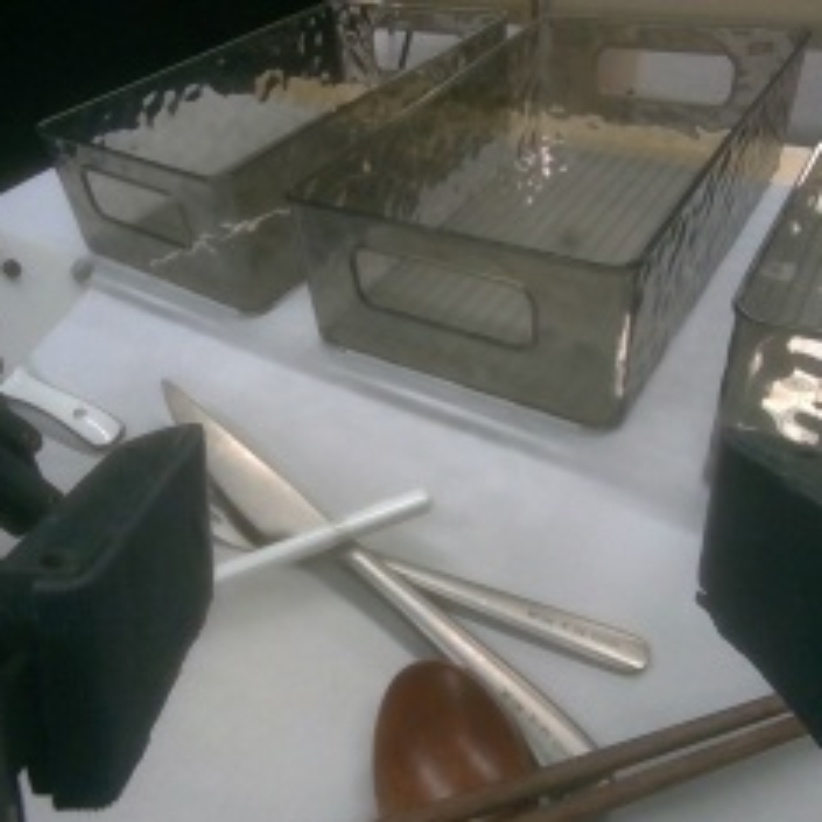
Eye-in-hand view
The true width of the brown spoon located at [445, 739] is 3.5 cm.
